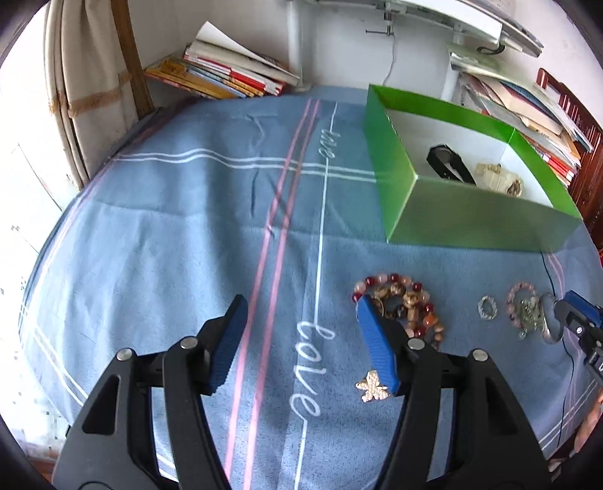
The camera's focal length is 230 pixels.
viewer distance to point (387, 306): 152 millimetres
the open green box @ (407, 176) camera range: 140 millimetres
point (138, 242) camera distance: 192 millimetres
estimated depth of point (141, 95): 313 millimetres
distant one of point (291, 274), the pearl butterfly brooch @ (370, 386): point (291, 274)
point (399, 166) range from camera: 156 millimetres
